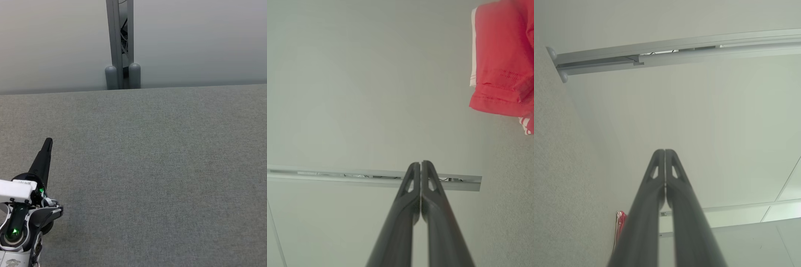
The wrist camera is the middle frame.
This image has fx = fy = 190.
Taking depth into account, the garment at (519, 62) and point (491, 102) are 53 mm apart.
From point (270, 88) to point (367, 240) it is 753 mm.
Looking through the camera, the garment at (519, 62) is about 209 mm away.
